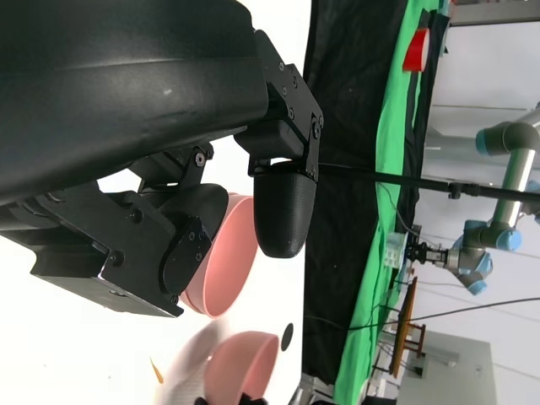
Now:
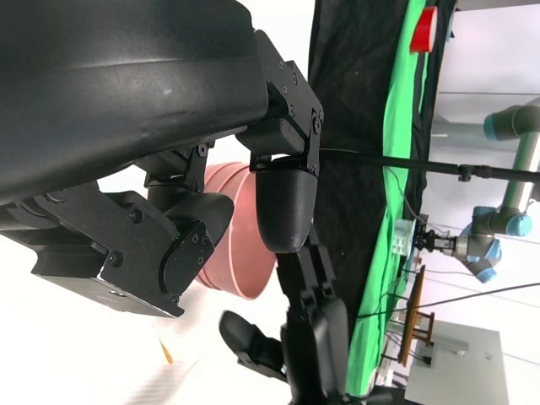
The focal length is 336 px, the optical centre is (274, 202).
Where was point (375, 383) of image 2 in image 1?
[367, 393]
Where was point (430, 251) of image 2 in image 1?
[422, 262]
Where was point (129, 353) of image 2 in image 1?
[121, 374]
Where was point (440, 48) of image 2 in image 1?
[433, 64]
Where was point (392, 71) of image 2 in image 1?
[385, 89]
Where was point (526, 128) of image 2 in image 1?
[515, 144]
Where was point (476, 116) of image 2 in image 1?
[469, 130]
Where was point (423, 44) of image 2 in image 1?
[415, 64]
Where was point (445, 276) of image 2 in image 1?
[437, 287]
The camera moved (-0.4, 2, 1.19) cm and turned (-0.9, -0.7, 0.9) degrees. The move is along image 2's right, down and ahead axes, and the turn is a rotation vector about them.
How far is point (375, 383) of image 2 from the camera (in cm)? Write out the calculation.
In image 1: (367, 393)
Lens distortion: small
Corrected for the turn = (367, 393) rotated by (0.9, 0.7, -0.9) degrees = (374, 385)
Shift in y = 385 − 383 = 2 px, too small to triangulate
Depth by eye ≈ 150.7 cm
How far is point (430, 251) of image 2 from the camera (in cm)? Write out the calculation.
In image 1: (422, 262)
Lens distortion: small
Corrected for the turn = (422, 262) rotated by (0.9, 0.7, -0.9) degrees = (427, 255)
Shift in y = 255 − 251 = 4 px, too small to triangulate
Depth by eye ≈ 129.4 cm
